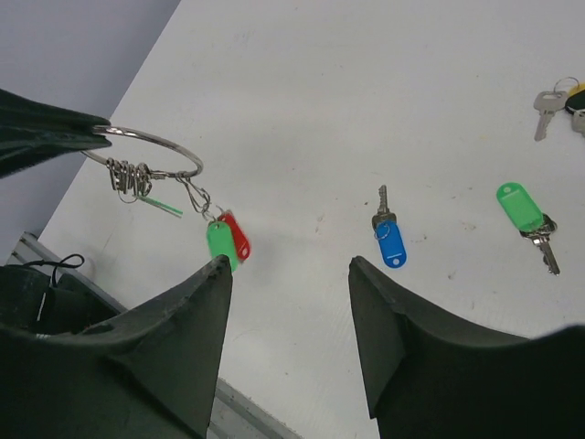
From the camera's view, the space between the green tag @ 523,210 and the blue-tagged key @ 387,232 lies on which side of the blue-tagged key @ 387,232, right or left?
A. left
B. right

B

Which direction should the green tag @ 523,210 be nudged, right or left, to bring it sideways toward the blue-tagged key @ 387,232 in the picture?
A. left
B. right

A

